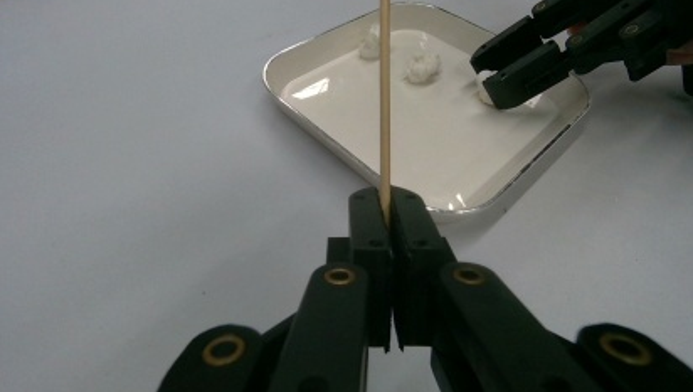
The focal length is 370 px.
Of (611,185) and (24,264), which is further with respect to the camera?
(611,185)

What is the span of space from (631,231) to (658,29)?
0.092m

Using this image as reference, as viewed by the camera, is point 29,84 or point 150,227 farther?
point 29,84

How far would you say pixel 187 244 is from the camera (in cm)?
16.0

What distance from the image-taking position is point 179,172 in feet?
0.607

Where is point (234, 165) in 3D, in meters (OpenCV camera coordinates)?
(-0.058, -0.016, 0.189)

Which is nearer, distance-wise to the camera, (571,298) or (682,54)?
(571,298)

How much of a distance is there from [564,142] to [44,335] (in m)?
0.264

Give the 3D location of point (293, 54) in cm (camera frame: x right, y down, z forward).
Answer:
(-3.3, -8.7, 22.4)

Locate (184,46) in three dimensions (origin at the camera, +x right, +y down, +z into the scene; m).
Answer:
(-0.114, -0.105, 0.253)

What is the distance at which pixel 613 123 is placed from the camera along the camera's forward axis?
0.222m

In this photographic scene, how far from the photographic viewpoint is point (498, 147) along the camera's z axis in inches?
8.02

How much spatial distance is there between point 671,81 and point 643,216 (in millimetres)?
137

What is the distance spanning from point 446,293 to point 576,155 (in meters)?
0.181

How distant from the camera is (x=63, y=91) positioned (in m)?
0.219

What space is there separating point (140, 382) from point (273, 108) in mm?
152

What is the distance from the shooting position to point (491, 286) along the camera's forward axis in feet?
0.219

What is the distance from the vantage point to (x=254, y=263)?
156mm

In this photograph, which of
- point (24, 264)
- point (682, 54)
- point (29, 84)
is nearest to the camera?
point (24, 264)

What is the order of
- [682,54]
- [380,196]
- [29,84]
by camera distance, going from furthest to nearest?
1. [29,84]
2. [682,54]
3. [380,196]

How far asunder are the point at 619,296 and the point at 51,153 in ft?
0.922

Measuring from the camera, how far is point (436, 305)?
73 mm

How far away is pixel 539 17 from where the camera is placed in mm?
213
